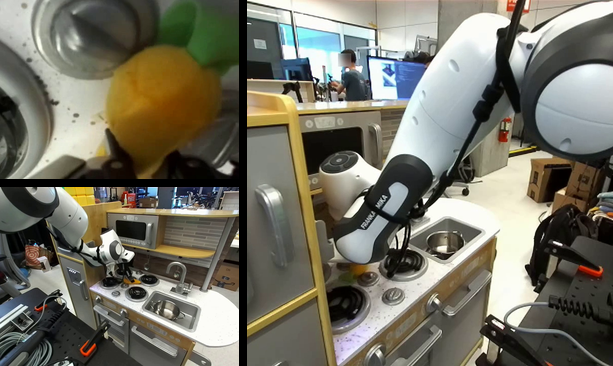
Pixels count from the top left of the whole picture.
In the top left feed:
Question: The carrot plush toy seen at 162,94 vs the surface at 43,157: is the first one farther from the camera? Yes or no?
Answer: no

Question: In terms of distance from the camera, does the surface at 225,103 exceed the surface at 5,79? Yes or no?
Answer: yes

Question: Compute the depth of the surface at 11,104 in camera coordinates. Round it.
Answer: approximately 6 inches

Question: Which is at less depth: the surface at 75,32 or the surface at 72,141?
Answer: the surface at 75,32

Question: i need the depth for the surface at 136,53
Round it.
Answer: approximately 6 inches

